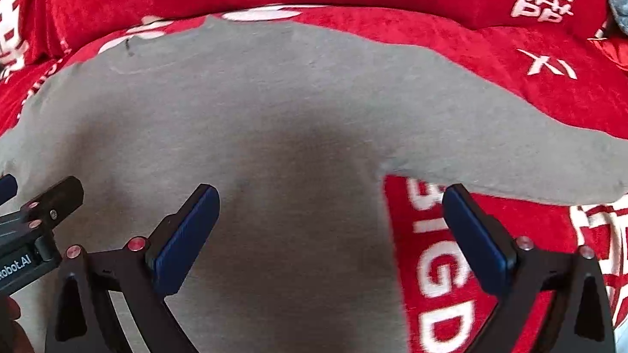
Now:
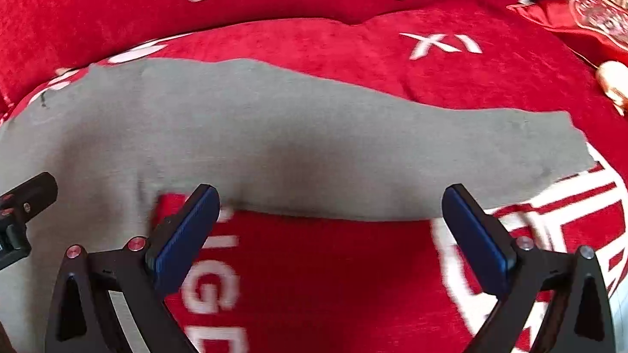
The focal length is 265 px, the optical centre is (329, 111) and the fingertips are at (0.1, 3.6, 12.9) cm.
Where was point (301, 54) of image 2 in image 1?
[453, 52]
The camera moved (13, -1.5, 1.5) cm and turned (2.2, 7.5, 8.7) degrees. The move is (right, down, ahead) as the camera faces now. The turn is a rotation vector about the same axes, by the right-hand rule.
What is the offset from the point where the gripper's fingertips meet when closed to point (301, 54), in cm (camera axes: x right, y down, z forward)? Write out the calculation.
Same point in image 1: (453, 52)
Lens distortion: too large to triangulate
Depth by eye ≈ 28.8 cm
Right of the camera ≈ -3.1 cm
Down from the camera ≈ -6.4 cm
Offset = (right, down, depth) - fingertips = (-3.1, -6.4, 28.8) - (0.1, 3.6, 12.9) = (-3.2, -10.0, 15.9) cm
Between the fingers? no
